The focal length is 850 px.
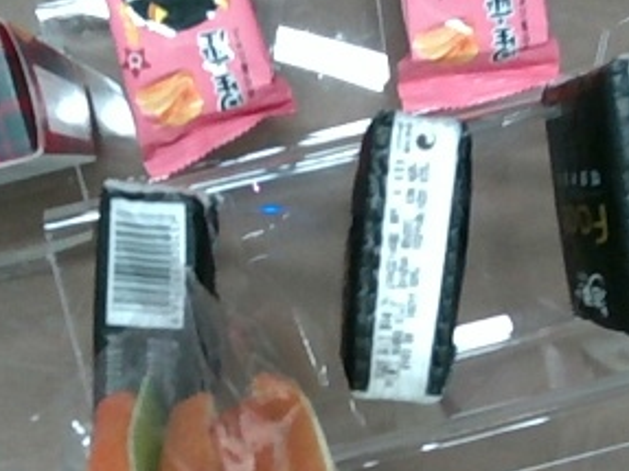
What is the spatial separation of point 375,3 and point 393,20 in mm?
10

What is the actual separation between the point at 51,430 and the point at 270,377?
0.183 metres

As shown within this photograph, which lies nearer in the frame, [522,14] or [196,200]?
[196,200]

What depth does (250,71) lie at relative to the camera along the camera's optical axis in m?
0.292

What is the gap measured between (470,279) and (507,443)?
0.246 ft

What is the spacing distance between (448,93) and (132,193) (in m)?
0.134

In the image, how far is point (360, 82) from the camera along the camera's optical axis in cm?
35.4

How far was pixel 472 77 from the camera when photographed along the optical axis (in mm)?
300

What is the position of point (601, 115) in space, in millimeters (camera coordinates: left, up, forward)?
(-76, 32, 223)

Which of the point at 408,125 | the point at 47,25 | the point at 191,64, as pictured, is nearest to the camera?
the point at 408,125

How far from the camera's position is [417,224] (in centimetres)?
21.6

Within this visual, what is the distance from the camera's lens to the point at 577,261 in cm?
25.1

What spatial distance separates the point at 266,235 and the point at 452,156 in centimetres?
14.8

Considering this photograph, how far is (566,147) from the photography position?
0.249 metres

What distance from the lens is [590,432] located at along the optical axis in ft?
1.186

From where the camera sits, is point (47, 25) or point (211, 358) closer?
point (211, 358)

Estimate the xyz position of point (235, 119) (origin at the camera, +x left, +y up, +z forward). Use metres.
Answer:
(0.027, 0.040, 0.300)

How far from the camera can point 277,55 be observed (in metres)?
0.354

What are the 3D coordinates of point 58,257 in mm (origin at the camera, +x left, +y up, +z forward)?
(104, -9, 347)

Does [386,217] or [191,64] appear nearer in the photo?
[386,217]

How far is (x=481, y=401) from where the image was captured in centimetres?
35.8

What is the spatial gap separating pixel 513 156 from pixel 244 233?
117 millimetres

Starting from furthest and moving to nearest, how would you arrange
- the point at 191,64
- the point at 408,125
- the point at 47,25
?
1. the point at 47,25
2. the point at 191,64
3. the point at 408,125
